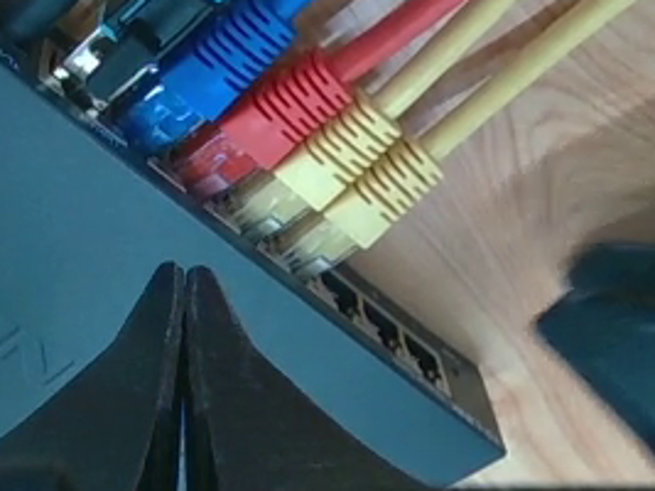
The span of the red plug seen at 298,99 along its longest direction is 0.03m.
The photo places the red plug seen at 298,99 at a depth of 0.17m.
